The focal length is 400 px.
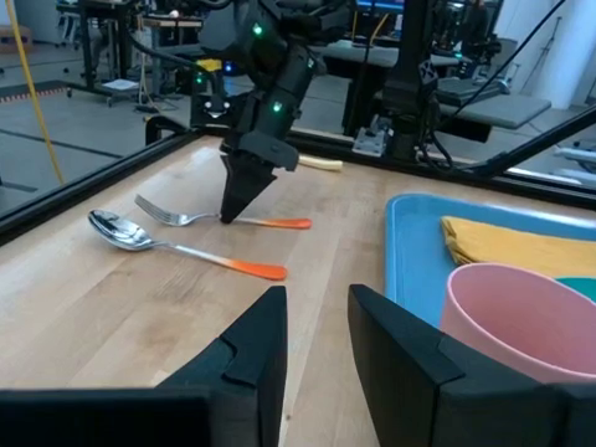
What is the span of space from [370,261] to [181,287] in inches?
7.85

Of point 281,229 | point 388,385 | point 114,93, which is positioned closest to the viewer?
point 388,385

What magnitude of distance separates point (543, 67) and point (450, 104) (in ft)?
13.418

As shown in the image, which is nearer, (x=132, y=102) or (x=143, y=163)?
(x=143, y=163)

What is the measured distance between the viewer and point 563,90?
422.1 centimetres

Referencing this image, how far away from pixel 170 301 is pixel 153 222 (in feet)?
0.454

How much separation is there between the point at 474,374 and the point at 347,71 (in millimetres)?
1274

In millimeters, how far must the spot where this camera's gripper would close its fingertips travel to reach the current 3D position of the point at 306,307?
246

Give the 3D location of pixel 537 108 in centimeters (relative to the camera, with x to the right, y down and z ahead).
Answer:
(67.9, -32.7, 117.7)

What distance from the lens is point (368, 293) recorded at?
3.91 inches

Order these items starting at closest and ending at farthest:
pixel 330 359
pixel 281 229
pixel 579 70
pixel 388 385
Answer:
pixel 388 385 < pixel 330 359 < pixel 281 229 < pixel 579 70

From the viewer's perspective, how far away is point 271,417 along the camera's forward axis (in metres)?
0.073

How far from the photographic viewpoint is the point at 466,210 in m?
0.545

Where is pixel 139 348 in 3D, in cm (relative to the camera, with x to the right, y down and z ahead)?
(-11.4, 8.9, 28.1)

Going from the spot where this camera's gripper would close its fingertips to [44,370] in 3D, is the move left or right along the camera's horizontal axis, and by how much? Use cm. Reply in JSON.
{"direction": "left", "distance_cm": 17.1}

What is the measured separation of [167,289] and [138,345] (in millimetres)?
67

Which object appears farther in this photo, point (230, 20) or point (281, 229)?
point (281, 229)

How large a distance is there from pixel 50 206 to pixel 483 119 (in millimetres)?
958

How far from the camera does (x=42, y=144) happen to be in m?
2.658

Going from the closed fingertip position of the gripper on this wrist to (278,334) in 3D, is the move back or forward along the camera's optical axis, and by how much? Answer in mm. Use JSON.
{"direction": "back", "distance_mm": 31}

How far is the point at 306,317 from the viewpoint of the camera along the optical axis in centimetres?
33.8

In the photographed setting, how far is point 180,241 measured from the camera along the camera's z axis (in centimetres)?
41.6

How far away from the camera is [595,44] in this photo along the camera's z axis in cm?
404.7

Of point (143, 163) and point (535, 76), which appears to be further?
point (535, 76)

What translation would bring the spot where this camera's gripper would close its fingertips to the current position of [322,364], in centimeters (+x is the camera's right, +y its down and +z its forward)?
(1.3, 8.3, 18.4)

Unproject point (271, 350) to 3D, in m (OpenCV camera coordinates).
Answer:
(-0.005, 0.023, 0.071)

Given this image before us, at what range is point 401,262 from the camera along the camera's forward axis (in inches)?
16.99
